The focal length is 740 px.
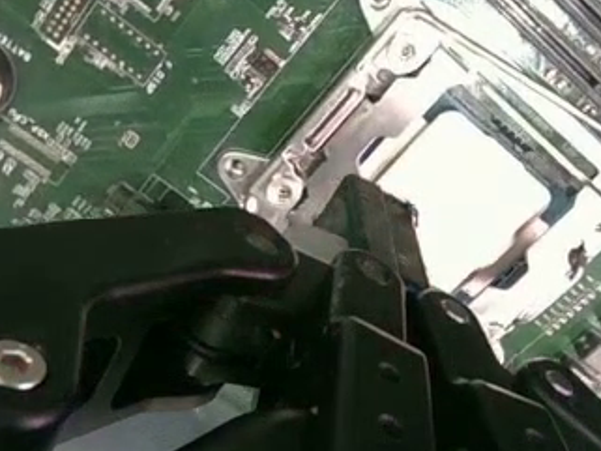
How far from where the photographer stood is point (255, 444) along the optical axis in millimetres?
80

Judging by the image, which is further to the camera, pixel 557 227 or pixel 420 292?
pixel 557 227

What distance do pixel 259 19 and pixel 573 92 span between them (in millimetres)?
80

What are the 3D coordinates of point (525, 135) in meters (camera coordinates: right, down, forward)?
(0.057, -0.023, 0.188)

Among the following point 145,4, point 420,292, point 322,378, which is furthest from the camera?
point 145,4

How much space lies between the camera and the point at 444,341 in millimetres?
114

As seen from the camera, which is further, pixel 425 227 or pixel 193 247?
pixel 425 227

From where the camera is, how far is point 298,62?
18.6 cm

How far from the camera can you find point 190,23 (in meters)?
0.183

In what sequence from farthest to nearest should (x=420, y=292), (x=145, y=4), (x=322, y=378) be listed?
(x=145, y=4), (x=420, y=292), (x=322, y=378)

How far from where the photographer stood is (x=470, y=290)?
20.3 cm

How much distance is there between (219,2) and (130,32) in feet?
0.077

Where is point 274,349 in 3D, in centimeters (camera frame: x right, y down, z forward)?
(-0.4, 1.9, 11.2)

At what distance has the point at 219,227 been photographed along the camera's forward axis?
4.31 inches

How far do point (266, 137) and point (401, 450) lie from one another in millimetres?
126

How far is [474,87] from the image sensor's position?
0.183m

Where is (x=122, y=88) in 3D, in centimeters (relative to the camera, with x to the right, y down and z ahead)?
(-4.5, -3.4, 19.0)

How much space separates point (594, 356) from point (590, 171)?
56mm

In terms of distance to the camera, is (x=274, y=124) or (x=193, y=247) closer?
(x=193, y=247)

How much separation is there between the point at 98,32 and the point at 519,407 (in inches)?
5.38

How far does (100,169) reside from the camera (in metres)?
0.200

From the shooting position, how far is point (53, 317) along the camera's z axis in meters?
0.078

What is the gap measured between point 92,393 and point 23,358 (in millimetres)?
24
